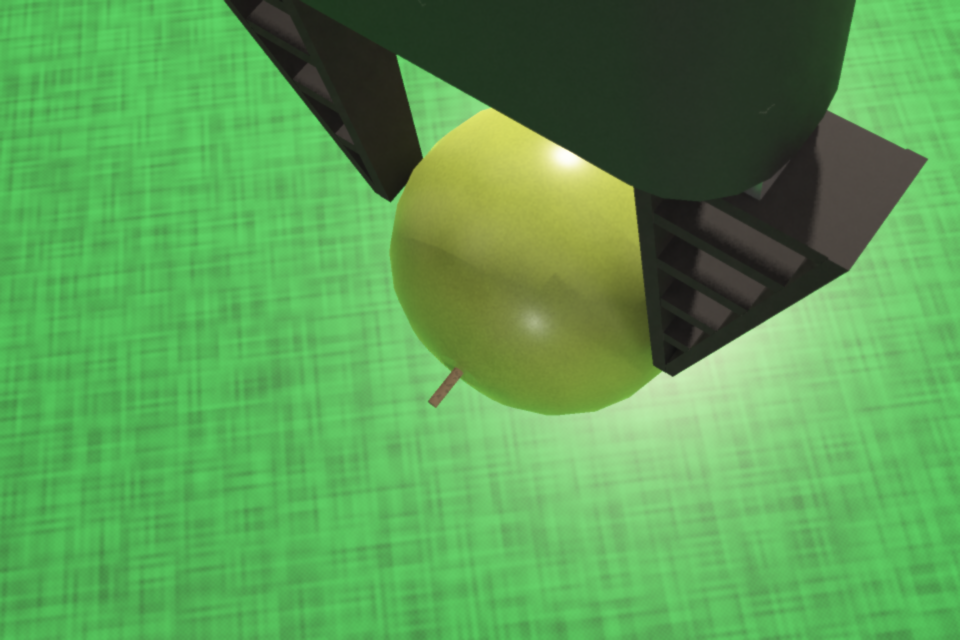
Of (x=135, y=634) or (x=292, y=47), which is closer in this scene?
(x=292, y=47)

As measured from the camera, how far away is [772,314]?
204 mm

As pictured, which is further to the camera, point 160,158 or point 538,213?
point 160,158

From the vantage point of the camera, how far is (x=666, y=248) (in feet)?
0.71

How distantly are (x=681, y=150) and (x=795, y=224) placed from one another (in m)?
0.03

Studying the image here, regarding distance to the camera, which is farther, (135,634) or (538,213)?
(135,634)

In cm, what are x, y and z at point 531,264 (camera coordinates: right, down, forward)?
(1.1, -1.2, 25.7)

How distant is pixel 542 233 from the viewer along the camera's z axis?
0.26 metres

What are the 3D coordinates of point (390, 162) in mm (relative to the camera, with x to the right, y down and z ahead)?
(-21, -37, 287)

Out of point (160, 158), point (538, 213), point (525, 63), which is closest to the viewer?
point (525, 63)

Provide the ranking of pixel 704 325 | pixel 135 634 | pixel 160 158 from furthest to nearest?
pixel 160 158, pixel 135 634, pixel 704 325

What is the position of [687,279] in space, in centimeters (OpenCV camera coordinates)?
(3.6, -0.7, 21.6)

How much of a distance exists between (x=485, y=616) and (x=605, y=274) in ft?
0.68

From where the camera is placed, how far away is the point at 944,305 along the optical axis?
19.03 inches

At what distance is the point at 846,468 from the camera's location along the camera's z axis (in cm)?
45.3

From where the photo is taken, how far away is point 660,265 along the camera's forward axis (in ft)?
0.72

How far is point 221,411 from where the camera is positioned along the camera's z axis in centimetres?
46.9

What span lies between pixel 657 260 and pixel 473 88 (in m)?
0.05

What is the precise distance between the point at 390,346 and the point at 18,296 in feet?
0.50

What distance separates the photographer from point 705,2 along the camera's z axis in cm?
13.4

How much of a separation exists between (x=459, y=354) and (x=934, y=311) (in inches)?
10.82

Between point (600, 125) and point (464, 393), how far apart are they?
31.0 cm

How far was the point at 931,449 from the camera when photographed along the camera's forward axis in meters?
0.46
